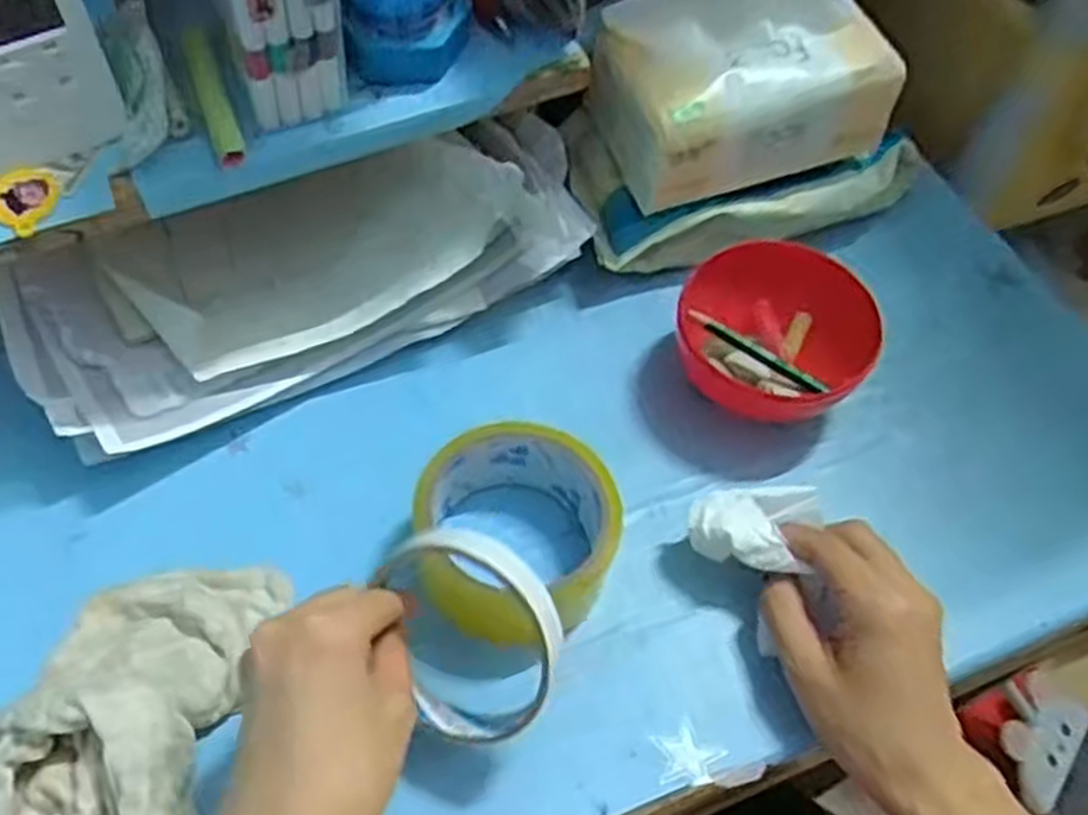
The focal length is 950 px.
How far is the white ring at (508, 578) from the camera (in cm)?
37.7
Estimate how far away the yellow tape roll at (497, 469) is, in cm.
43.9
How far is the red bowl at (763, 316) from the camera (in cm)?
50.0
